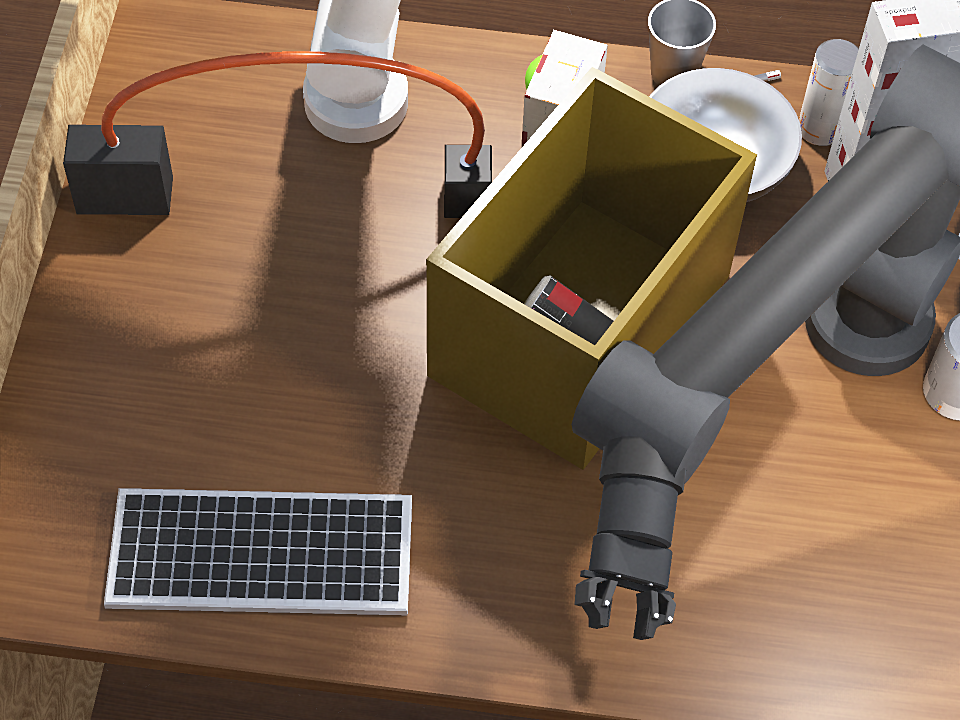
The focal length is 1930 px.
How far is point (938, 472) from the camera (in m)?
2.02
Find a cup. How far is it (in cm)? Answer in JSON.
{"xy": [678, 37], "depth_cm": 229.1}
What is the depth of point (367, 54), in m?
2.12
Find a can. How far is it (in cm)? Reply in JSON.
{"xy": [827, 90], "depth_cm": 216.3}
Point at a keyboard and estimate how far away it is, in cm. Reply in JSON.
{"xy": [260, 552], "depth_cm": 194.2}
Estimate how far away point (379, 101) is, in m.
2.23
